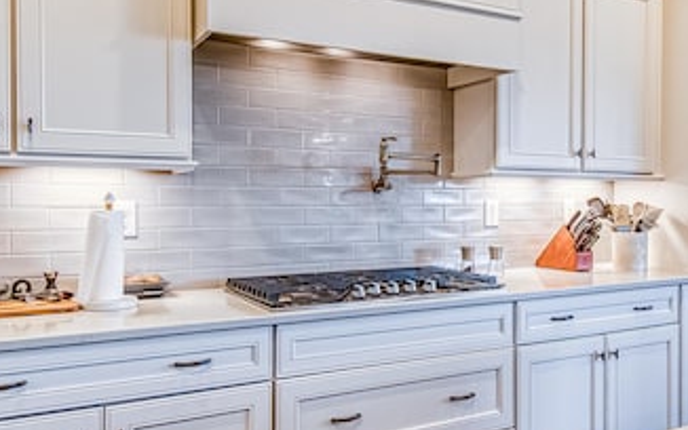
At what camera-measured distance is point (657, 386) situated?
2.75 meters

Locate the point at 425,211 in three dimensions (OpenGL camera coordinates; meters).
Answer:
(0.36, 0.01, -2.97)

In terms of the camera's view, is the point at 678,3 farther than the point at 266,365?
Yes

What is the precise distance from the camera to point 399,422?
7.31 ft

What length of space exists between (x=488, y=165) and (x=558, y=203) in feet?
2.33

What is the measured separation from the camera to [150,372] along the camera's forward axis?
1.88 m

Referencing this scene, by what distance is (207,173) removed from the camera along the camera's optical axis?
2.55 metres

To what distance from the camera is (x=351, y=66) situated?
2795mm

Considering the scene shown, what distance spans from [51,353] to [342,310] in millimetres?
796

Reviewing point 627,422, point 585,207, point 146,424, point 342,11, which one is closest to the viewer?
point 146,424

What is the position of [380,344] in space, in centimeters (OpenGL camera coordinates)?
(12, -41, -219)

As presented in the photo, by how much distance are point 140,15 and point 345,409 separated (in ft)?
4.48

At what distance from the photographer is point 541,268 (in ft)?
10.3

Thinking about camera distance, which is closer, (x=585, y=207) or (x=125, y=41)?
(x=125, y=41)

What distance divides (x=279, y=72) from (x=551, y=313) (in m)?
1.38

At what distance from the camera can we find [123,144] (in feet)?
6.97

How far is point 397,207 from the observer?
2.91 meters

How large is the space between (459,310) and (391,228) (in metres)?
0.67

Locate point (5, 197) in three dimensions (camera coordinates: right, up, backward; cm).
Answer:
(-107, 6, -227)

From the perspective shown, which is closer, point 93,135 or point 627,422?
point 93,135

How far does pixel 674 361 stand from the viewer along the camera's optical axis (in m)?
2.79

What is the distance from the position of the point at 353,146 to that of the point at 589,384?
4.35 ft

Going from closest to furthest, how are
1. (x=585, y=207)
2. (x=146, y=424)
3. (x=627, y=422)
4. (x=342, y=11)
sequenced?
1. (x=146, y=424)
2. (x=342, y=11)
3. (x=627, y=422)
4. (x=585, y=207)
